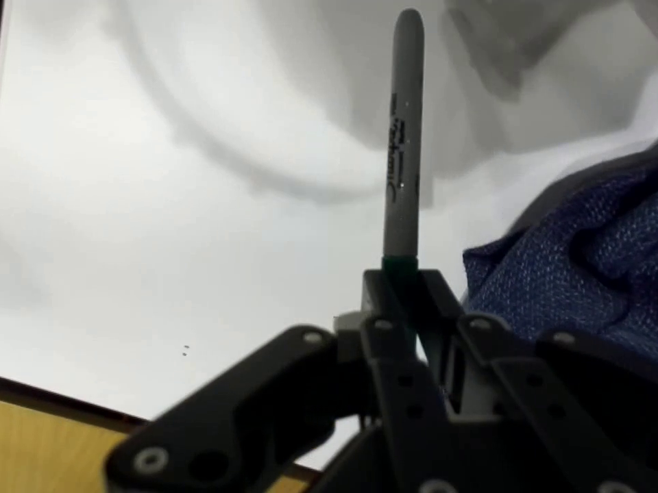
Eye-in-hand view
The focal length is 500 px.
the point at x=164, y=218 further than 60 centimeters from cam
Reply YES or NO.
NO.
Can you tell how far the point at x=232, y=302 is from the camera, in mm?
341
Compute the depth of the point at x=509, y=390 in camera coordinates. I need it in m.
0.096
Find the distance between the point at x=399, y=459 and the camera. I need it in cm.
7.6
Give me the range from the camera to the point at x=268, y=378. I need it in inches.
4.1
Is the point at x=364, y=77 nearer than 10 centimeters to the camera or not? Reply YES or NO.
NO.
